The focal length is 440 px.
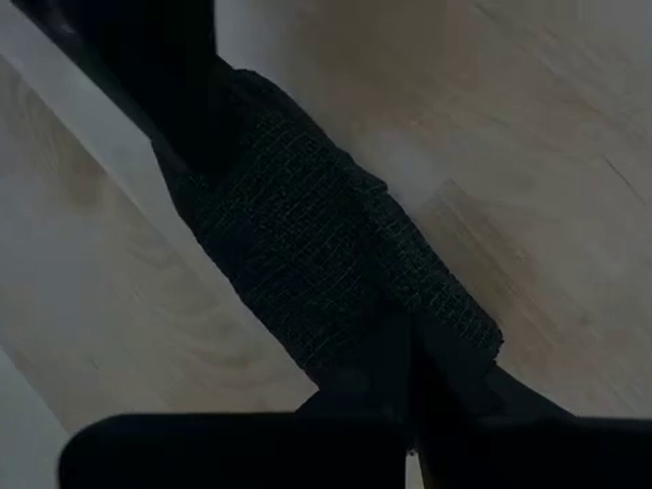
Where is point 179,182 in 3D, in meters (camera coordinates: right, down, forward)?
(-0.040, -0.017, 0.125)

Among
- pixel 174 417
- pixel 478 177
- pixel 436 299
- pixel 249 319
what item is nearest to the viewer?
pixel 174 417

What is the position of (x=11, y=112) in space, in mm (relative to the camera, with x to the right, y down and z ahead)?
(-128, -54, 190)

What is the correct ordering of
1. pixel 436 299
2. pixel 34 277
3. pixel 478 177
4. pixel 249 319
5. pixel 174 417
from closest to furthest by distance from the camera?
pixel 174 417, pixel 436 299, pixel 478 177, pixel 249 319, pixel 34 277

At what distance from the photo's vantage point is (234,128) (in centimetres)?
11.9

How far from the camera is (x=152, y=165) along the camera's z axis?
17.1cm

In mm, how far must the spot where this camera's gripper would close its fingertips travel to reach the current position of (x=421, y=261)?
18

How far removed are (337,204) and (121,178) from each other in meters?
0.10

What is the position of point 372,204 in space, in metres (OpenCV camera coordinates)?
(0.013, -0.011, 0.118)

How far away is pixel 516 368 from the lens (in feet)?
0.43

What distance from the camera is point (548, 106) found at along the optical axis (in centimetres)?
12.7

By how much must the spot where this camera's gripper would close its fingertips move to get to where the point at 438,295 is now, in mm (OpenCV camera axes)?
(10, -6, 6)

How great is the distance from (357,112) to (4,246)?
0.16 meters

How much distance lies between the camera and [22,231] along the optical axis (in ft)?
0.62

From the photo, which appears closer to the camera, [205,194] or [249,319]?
[205,194]

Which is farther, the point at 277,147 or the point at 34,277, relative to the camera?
the point at 34,277

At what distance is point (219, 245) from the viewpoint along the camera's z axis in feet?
0.41

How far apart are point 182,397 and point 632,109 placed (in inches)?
7.03

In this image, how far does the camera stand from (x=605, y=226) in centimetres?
12.2

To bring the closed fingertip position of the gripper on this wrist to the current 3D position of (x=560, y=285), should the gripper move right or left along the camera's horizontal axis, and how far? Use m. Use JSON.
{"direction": "right", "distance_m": 0.051}

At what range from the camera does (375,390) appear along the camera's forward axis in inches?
2.47

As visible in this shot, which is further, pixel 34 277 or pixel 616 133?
pixel 34 277

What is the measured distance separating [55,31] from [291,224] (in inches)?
2.48

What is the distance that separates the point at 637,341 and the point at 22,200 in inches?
9.09

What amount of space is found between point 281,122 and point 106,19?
0.05 metres

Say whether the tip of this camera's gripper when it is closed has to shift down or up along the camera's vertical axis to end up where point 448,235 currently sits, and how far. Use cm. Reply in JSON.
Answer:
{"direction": "up", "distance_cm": 2.2}

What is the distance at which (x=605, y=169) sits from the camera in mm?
122
